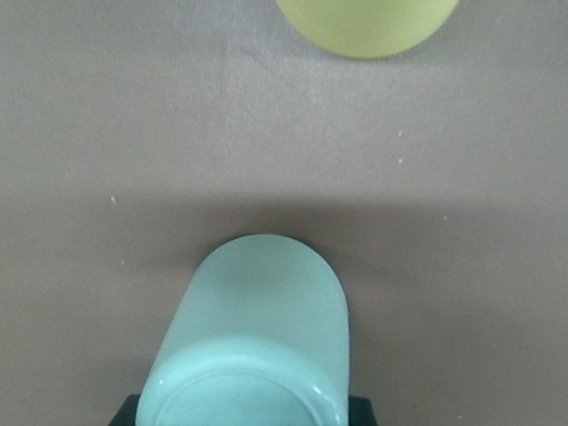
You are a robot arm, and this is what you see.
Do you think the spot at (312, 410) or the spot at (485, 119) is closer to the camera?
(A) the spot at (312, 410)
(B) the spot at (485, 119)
(A) the spot at (312, 410)
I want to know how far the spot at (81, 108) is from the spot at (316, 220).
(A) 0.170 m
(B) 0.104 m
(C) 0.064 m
(B) 0.104 m
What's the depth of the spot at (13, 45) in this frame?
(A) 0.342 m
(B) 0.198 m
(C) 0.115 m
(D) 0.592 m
(B) 0.198 m
